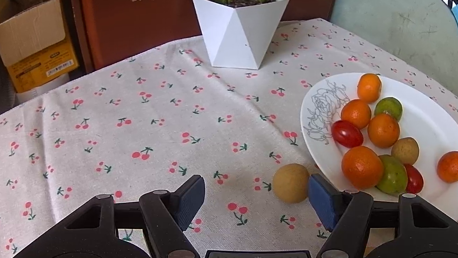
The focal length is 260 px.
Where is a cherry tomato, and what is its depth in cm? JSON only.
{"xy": [346, 134], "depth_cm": 21.4}
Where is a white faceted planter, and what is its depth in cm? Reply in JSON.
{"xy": [237, 36], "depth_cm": 26.9}
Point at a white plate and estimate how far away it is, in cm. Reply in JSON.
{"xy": [425, 121], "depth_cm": 26.3}
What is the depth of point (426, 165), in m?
0.215
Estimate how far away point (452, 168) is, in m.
0.185
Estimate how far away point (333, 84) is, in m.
0.278
